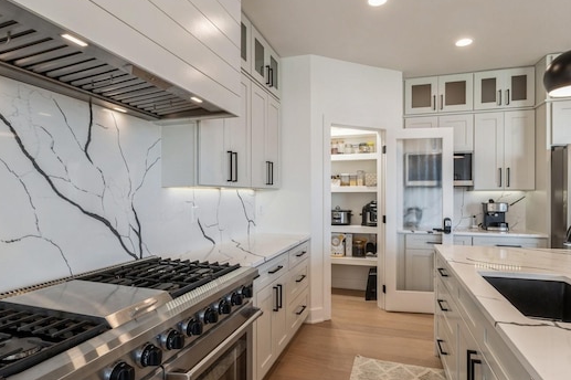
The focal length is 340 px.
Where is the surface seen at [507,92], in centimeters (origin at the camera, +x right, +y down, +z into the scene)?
(266, -116, 407)

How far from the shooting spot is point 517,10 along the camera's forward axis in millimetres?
2850

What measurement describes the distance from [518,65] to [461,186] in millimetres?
1517

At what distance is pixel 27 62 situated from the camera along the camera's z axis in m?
1.25

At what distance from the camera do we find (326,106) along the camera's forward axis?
145 inches

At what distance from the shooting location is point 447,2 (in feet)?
8.96

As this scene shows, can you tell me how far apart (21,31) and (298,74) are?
9.57 ft

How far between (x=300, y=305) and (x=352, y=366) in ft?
2.32

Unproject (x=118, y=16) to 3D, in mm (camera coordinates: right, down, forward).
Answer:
(-546, -568, 1140)

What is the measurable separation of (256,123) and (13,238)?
203 centimetres

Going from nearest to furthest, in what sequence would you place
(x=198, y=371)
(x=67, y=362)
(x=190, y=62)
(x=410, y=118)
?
1. (x=67, y=362)
2. (x=198, y=371)
3. (x=190, y=62)
4. (x=410, y=118)

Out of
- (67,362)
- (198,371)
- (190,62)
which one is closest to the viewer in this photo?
(67,362)

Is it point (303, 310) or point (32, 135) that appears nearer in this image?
point (32, 135)

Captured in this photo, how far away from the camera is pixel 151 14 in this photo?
4.24 ft

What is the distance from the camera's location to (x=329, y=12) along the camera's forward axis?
286 cm

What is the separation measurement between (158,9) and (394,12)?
7.27 feet

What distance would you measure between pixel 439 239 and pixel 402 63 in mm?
2039

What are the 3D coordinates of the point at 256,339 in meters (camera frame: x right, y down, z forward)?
(-0.18, 0.95, 2.12)

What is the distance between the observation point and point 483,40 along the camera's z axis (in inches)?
133

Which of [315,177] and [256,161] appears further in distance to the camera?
[315,177]

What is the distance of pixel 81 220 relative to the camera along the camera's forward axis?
5.31 ft

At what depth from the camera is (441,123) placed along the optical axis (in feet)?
14.1

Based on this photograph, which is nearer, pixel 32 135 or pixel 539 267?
pixel 32 135
